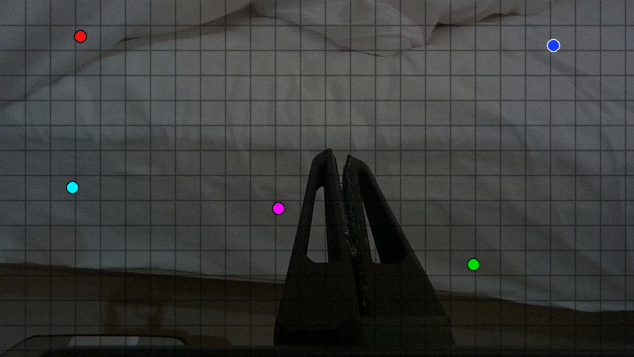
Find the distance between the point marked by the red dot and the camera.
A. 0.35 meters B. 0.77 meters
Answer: A.
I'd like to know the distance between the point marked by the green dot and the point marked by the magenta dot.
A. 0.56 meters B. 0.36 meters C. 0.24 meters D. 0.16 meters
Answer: C.
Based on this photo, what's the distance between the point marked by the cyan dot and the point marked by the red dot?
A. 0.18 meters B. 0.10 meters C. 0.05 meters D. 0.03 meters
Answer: A.
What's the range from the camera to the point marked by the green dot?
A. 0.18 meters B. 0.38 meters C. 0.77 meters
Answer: B.
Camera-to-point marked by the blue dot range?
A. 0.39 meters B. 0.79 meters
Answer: A.
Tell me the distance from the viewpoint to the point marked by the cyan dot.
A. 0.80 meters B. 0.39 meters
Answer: B.
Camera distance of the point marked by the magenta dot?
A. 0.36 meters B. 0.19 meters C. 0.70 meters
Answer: A.
